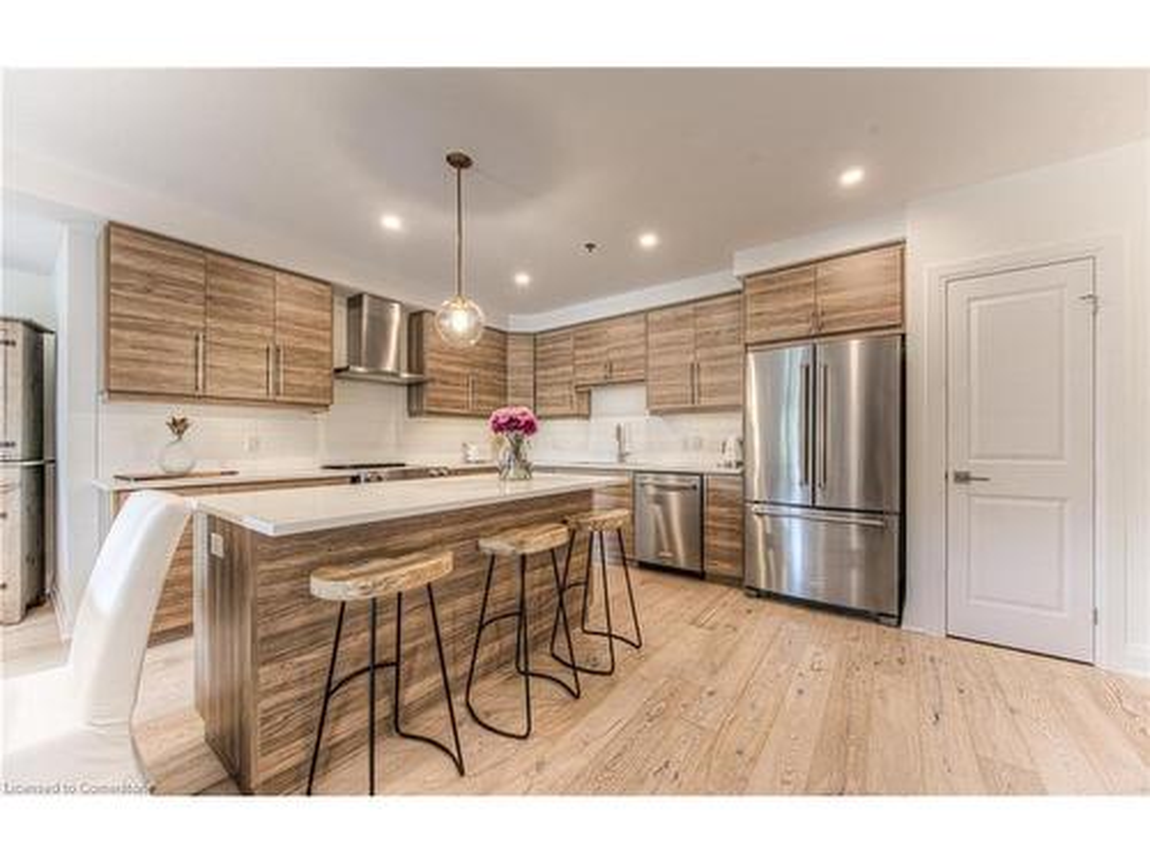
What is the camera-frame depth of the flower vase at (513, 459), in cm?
263.5
